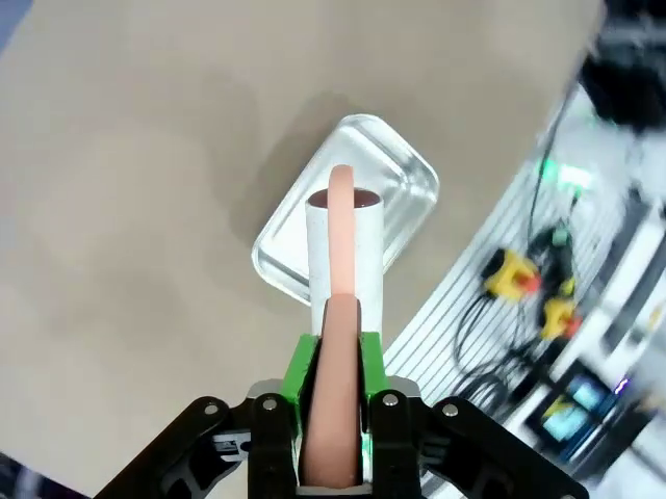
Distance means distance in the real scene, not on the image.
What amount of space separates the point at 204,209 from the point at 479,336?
61.5 centimetres

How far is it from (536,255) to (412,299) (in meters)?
0.390

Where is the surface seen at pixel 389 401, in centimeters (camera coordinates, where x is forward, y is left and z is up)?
(10.3, -1.7, -4.2)

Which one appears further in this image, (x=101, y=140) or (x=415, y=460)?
(x=101, y=140)

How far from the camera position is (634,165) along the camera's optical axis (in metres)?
0.491

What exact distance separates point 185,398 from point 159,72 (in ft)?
1.231

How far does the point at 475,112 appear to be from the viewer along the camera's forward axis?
42.0 cm

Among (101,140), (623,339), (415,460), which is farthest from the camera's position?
(623,339)

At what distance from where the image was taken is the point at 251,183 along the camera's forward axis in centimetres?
37.2

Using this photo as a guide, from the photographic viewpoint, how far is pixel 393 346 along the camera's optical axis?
67.9 centimetres

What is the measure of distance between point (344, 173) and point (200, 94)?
0.237 meters

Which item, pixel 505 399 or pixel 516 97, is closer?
pixel 516 97

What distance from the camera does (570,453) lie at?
75.6 centimetres

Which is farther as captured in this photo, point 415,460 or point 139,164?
point 139,164

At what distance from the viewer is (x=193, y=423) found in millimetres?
95

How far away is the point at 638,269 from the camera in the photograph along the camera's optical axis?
83.6 cm

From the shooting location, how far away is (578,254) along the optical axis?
75.7cm

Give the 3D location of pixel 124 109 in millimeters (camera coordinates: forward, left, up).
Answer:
(309, 201, 141)

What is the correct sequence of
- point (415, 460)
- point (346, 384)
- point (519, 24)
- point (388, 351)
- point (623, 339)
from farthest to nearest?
point (623, 339), point (388, 351), point (519, 24), point (346, 384), point (415, 460)

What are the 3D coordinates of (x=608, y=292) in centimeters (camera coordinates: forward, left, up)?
(81.8, -73.7, -10.0)

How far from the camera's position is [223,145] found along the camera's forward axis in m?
0.351

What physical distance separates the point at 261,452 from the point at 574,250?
0.882 metres

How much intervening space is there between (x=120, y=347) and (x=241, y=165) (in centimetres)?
25.1
